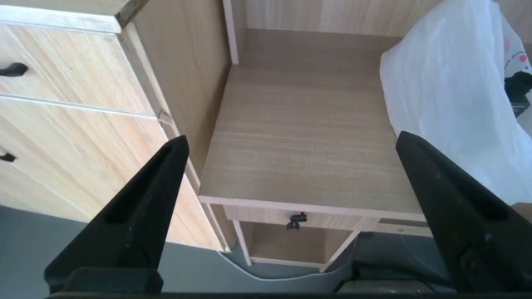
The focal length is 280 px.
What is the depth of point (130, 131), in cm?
43.2
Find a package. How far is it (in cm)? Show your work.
Pixel: (442, 69)
Endpoints: (390, 120), (507, 97)
Apparent size = √((507 - 390)² + (120 - 97)²) = 119 px
Real size ≈ 17.6 cm
Distance = focal length · real size / apparent size = 280 · 17.6 / 119 = 41.4 cm
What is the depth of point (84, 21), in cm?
27.4
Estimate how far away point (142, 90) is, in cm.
34.9
